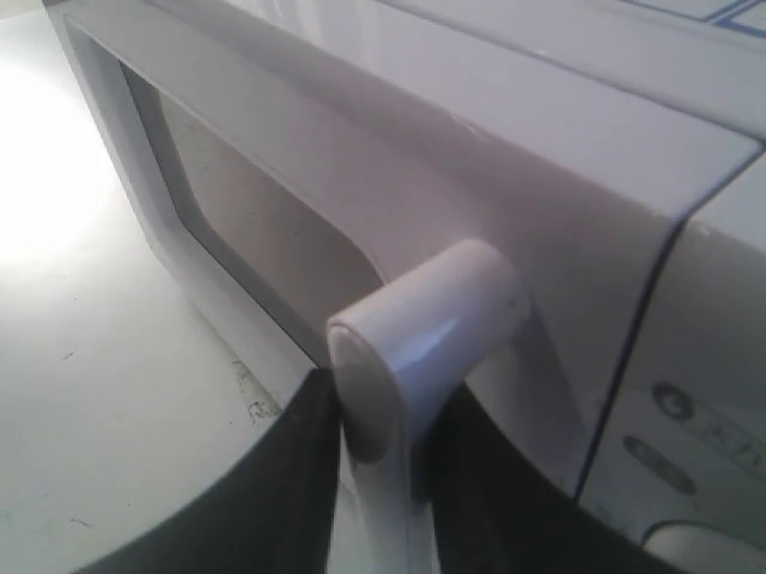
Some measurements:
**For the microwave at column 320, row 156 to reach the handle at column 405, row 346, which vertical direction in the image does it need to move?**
Down.

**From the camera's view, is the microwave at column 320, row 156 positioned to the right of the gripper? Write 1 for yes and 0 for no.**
0

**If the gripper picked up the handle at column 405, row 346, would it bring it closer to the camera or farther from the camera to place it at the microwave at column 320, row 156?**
Farther.

